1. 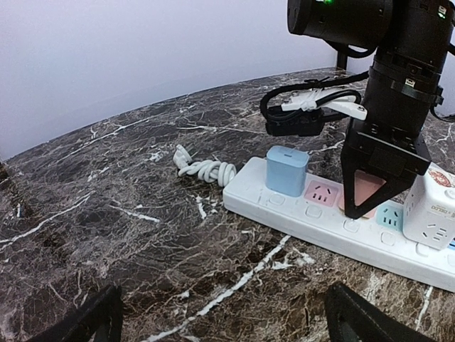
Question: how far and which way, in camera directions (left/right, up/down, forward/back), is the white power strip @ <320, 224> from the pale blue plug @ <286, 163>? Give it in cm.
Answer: right: 3.2, down: 5.9, back: 1.4

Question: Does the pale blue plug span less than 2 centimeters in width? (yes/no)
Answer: no

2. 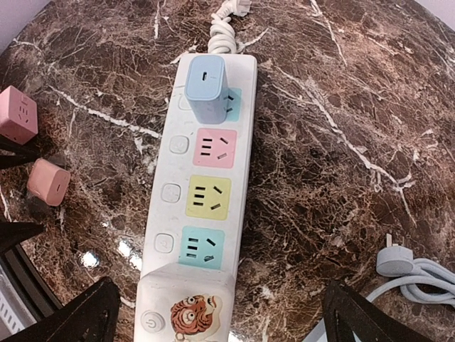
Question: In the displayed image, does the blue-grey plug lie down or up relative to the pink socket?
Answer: up

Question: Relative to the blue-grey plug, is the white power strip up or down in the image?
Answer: down

